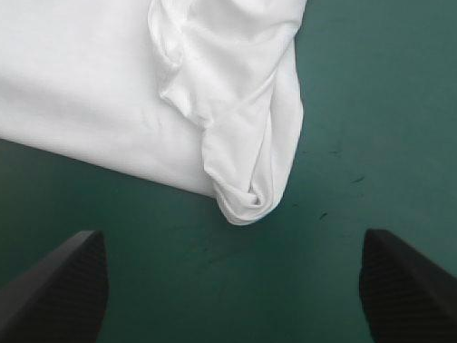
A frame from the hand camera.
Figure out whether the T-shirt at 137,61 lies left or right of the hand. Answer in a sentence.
Measured against the claw, the T-shirt at 137,61 lies left.
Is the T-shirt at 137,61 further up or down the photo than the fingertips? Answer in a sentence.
The T-shirt at 137,61 is further up in the photo.
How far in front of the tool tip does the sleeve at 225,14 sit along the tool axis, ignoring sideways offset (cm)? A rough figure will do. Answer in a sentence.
Ignoring sideways offset, the sleeve at 225,14 is ahead of the fingertips along the tool axis by 18 cm.
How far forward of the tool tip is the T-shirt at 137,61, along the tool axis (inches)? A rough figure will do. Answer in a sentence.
Counting only the direction the gripper points, the T-shirt at 137,61 is ahead of the jaw tips by 7 in.
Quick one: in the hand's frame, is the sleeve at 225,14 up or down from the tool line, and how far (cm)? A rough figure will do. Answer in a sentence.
For the arm to point straight at the sleeve at 225,14, its up/down shift in the gripper's own frame is 5 cm up.
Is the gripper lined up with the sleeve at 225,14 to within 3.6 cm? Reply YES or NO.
NO.
